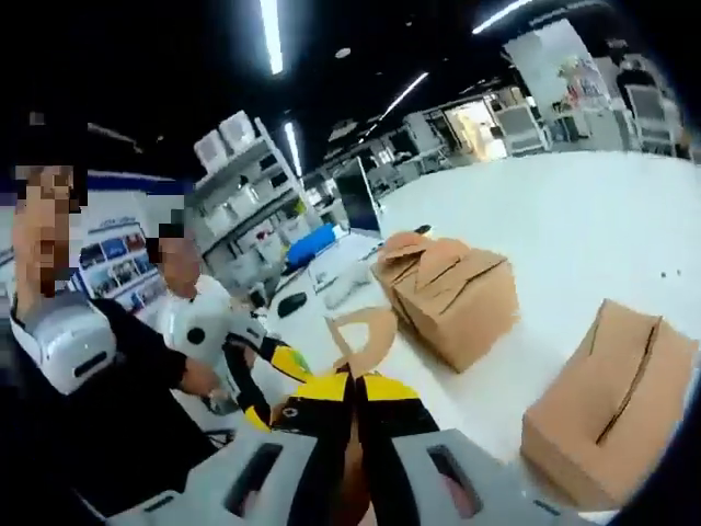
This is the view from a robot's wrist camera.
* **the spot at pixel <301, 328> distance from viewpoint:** 50.1 centimetres
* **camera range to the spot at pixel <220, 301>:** 24.3 centimetres
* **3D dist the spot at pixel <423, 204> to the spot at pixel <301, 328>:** 64.7 centimetres
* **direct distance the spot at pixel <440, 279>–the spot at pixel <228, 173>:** 259.0 centimetres
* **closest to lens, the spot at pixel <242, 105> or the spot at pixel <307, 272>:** The spot at pixel <307, 272>
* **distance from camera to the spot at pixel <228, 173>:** 210.1 centimetres
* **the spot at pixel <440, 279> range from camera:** 21.9 centimetres
